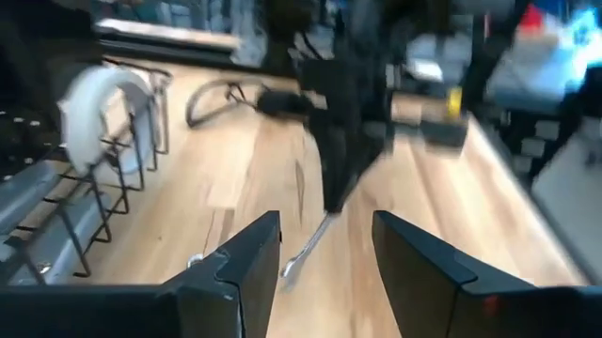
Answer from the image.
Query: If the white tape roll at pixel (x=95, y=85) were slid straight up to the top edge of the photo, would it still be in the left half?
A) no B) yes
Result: B
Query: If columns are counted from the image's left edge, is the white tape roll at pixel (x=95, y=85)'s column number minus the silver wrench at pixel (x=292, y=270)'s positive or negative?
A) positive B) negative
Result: B
